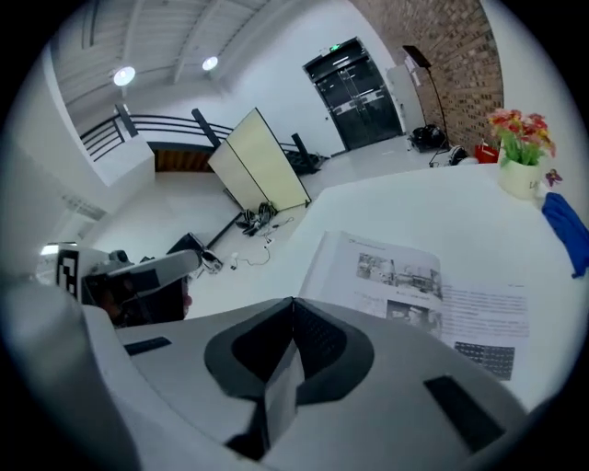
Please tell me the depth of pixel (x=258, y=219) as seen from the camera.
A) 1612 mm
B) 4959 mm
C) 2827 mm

C

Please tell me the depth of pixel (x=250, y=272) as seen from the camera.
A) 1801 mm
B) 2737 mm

A

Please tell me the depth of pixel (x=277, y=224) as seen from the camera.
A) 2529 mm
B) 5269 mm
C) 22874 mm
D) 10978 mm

A

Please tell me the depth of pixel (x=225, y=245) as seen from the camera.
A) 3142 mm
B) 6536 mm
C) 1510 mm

A

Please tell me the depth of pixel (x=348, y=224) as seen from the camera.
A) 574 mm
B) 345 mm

B

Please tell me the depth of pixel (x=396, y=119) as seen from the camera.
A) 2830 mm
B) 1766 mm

A

